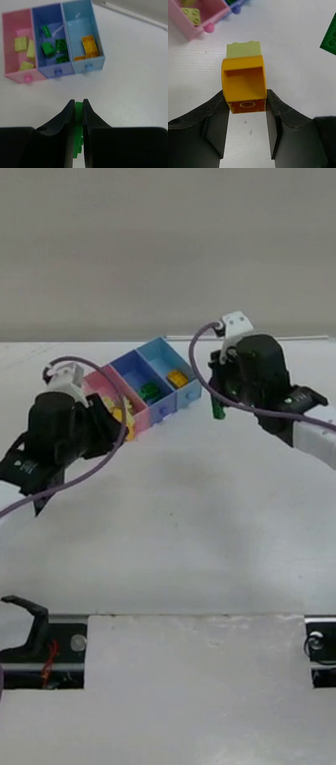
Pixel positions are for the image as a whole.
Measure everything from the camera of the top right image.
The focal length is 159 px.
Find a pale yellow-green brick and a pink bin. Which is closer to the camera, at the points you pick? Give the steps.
Pale yellow-green brick: at (243, 50), depth ≈ 14.1 cm
Pink bin: at (183, 20), depth ≈ 25.3 cm
Compare the depths: 14.1 < 25.3
Answer: pale yellow-green brick
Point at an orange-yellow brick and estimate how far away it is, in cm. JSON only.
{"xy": [244, 79], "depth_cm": 12.1}
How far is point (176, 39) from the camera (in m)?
0.294
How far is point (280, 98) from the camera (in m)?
0.411
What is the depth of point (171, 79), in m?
0.284
